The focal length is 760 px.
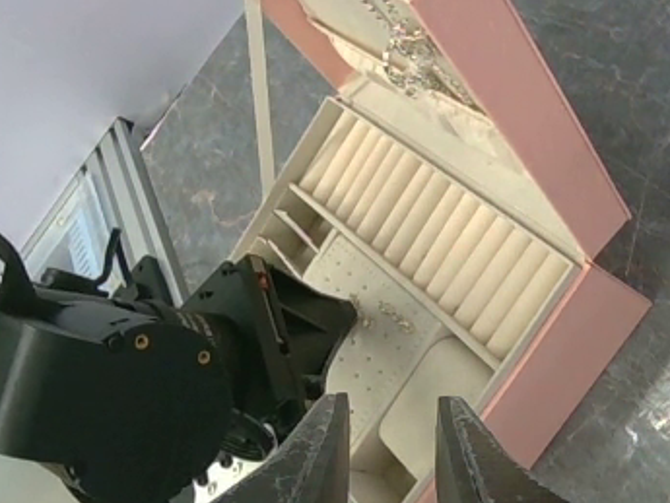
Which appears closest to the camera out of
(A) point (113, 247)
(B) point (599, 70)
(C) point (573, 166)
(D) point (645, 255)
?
(C) point (573, 166)

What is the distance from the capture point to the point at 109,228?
822 millimetres

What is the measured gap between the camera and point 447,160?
420 mm

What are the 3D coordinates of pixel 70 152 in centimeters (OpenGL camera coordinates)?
(-29.6, 11.0, -89.5)

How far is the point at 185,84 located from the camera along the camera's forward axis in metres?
0.884

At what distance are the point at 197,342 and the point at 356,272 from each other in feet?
0.721

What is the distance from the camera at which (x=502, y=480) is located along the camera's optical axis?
96mm

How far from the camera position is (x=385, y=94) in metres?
0.467

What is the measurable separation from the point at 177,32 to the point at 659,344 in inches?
24.80

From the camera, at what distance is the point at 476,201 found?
0.408 m

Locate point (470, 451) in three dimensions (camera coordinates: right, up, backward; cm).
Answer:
(2.0, -2.9, -10.9)

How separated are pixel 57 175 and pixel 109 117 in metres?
0.096

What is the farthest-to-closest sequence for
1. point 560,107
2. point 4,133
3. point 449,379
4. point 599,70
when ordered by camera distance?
point 4,133, point 599,70, point 449,379, point 560,107

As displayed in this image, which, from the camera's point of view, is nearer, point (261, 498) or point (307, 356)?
point (261, 498)

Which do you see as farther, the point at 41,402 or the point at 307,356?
the point at 307,356

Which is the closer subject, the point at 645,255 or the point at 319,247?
the point at 645,255

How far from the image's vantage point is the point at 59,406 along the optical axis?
21.1cm

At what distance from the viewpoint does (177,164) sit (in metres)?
0.769

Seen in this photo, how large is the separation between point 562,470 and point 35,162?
2.301 ft

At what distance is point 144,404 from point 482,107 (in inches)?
5.71

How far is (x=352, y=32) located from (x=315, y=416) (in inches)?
12.35

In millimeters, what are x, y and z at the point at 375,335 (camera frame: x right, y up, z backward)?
(23, -47, -423)

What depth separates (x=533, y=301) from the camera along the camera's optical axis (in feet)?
1.208
